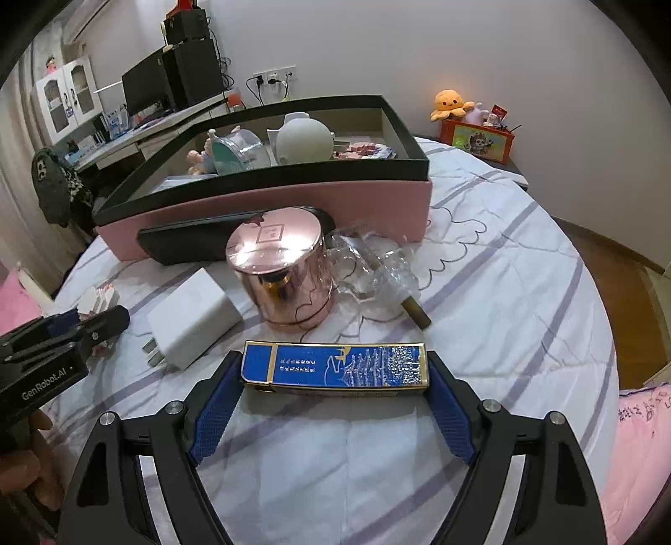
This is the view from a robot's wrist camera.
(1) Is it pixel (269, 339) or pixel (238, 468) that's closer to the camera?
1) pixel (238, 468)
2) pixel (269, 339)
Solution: 1) pixel (238, 468)
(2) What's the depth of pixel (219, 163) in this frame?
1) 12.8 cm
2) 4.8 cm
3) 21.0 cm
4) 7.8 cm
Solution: 3) 21.0 cm
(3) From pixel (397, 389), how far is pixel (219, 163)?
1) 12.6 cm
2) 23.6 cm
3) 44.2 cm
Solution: 2) 23.6 cm
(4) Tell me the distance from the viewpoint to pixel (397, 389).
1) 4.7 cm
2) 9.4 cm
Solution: 2) 9.4 cm
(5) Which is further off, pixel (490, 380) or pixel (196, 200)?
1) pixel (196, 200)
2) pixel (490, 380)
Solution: 1) pixel (196, 200)
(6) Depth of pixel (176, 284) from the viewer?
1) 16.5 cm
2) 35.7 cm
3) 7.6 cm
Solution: 1) 16.5 cm
